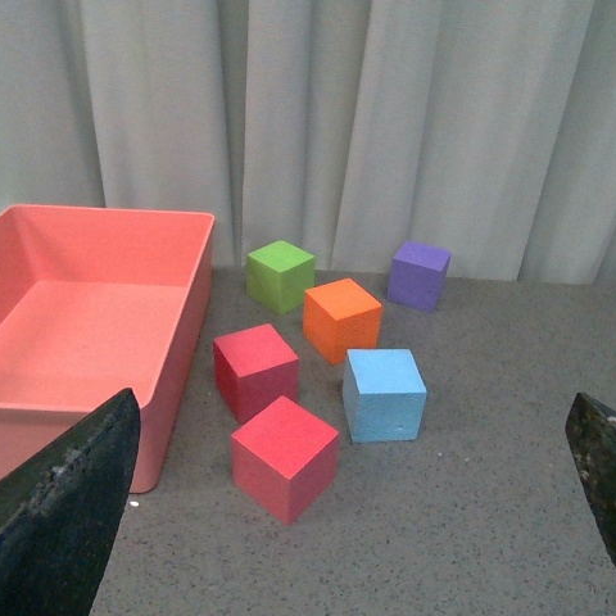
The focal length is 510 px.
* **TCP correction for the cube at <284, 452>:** left: 0.9 inches, then down: 8.1 inches
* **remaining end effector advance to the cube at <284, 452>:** 7.7 inches
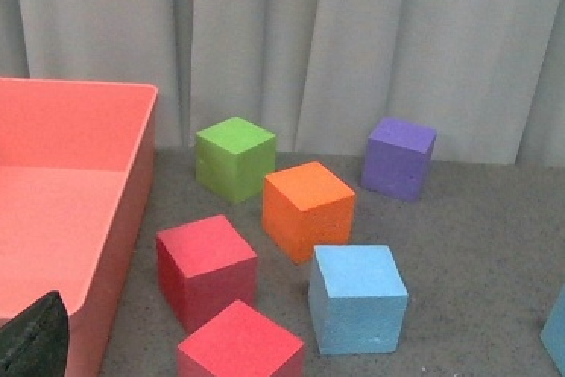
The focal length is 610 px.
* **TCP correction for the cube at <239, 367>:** left: 0.9 inches, then down: 8.2 inches
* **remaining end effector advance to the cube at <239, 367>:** 7.7 inches
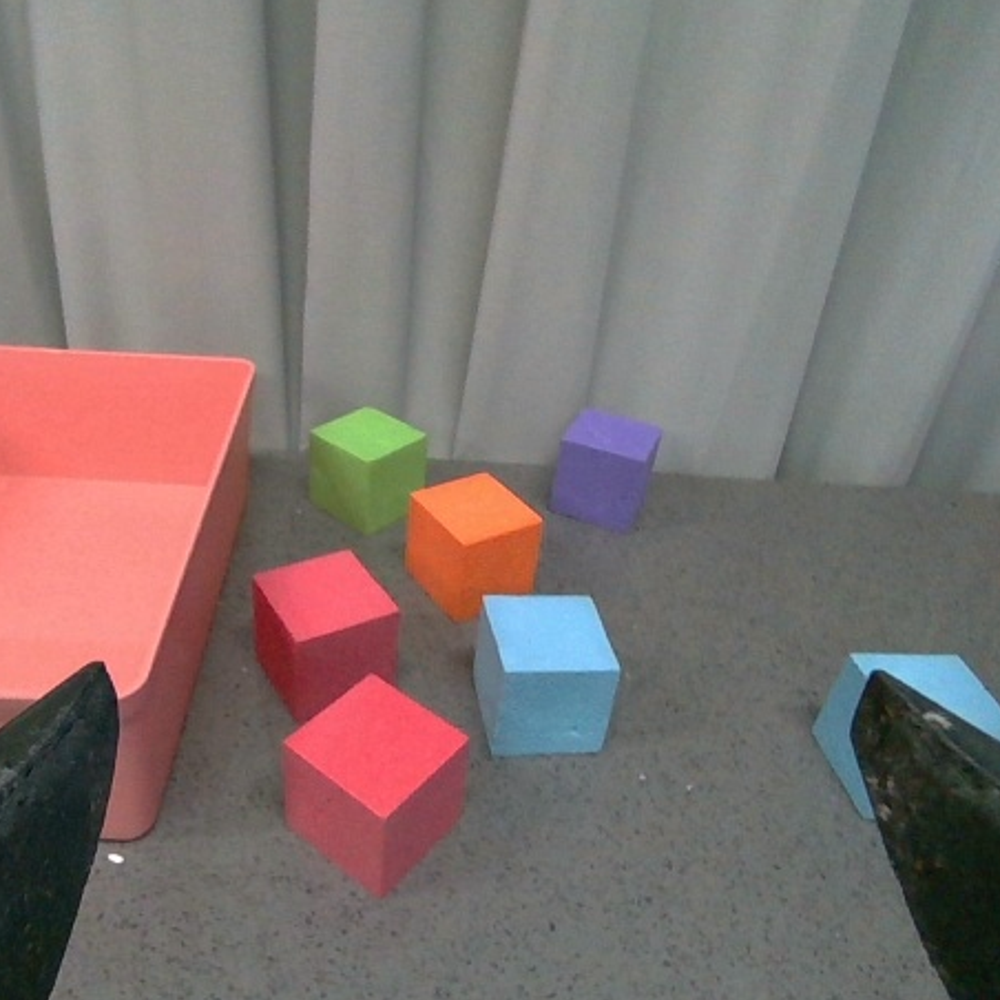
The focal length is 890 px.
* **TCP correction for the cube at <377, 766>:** left: 0.7 inches, then down: 8.1 inches
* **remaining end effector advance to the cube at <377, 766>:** 7.8 inches
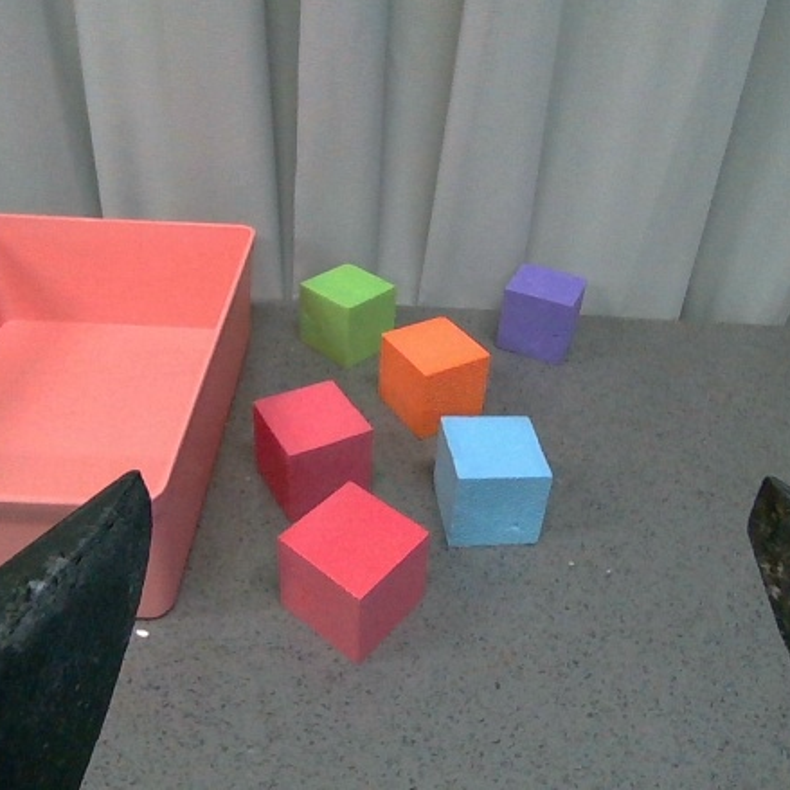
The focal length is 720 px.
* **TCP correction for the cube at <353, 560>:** left: 0.9 inches, then down: 8.1 inches
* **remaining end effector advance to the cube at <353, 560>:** 7.7 inches
